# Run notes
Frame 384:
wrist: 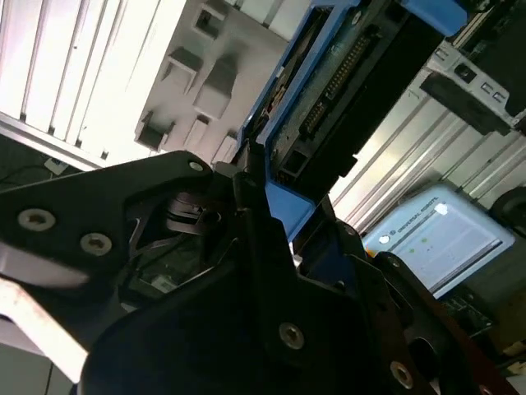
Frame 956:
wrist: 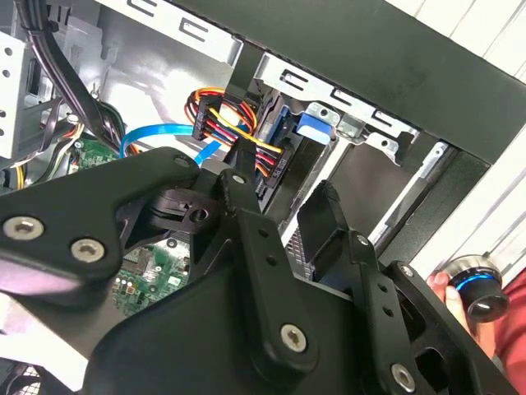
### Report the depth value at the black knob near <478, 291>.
37.1 cm.

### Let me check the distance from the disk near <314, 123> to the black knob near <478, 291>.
34.0 cm.

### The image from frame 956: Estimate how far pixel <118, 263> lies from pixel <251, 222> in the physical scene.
3.7 cm.

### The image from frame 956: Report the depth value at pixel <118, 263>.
6.5 cm.

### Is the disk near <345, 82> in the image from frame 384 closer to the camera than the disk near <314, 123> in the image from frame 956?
Yes.

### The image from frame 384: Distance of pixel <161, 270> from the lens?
174.1 cm.

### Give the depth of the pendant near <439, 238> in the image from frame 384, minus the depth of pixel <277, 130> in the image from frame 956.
37.4 cm.

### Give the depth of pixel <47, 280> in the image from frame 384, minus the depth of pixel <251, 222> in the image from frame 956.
-2.9 cm.

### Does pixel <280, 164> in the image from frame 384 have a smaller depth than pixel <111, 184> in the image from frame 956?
No.

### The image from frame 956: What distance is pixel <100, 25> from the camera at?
28.3 cm.

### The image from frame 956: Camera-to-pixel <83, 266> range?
6.0 cm.

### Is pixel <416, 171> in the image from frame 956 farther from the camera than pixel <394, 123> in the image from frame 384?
No.

